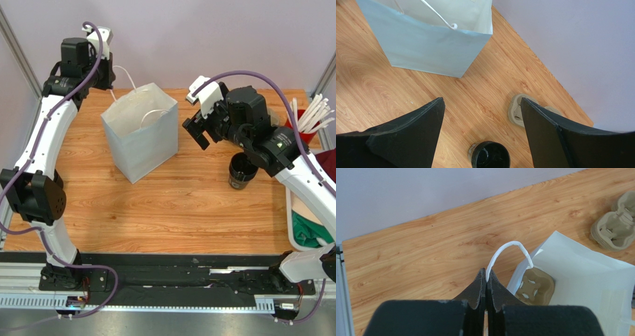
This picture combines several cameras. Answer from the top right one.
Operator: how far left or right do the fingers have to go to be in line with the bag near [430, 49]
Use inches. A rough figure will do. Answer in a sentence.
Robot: The TCP must translate sideways to align with the bag near [430, 49], by 4 inches left.
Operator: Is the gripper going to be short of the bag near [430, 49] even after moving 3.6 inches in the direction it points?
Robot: yep
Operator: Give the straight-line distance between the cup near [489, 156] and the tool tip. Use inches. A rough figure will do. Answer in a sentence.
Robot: Measured at the fingertips, my distance to the cup near [489, 156] is 14 inches.
